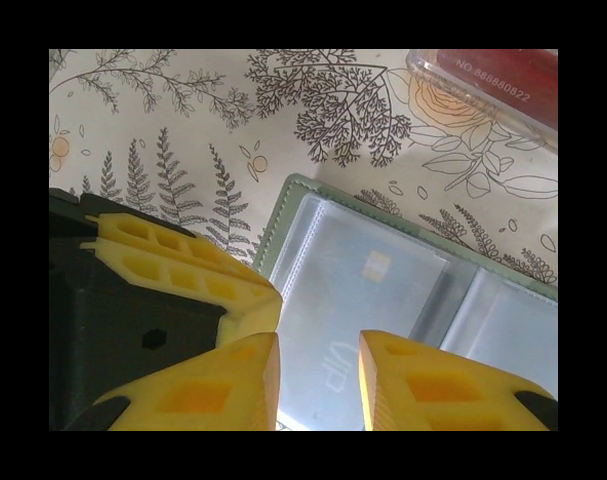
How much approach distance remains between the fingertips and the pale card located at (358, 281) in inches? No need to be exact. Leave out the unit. 2
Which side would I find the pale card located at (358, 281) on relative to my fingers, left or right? right
